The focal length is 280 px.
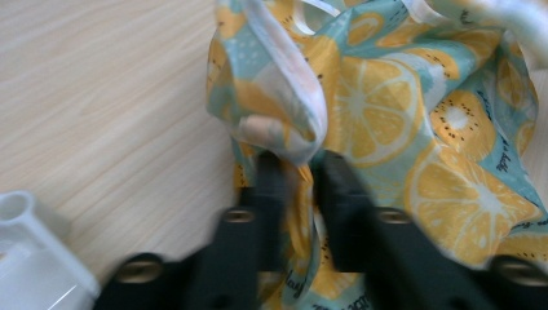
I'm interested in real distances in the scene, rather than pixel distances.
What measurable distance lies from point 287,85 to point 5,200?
0.453 ft

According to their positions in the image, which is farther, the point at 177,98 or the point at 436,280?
the point at 177,98

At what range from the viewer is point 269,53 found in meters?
0.093

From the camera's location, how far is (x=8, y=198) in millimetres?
127

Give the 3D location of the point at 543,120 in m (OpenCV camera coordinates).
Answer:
(0.242, -0.031, 0.251)

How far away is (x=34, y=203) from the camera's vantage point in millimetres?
130

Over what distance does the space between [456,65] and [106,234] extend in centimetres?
22.5

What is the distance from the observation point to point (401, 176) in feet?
0.466

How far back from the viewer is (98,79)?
0.708ft

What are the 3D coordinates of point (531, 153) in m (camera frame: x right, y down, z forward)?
(0.215, -0.002, 0.232)

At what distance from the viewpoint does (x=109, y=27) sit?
24.7 centimetres

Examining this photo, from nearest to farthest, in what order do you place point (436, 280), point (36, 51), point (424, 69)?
point (436, 280)
point (424, 69)
point (36, 51)

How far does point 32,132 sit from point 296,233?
0.196 metres

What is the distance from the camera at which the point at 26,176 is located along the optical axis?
0.562 ft

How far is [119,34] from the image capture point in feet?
0.802

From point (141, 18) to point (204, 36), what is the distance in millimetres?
63

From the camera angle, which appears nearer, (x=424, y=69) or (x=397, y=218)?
(x=397, y=218)

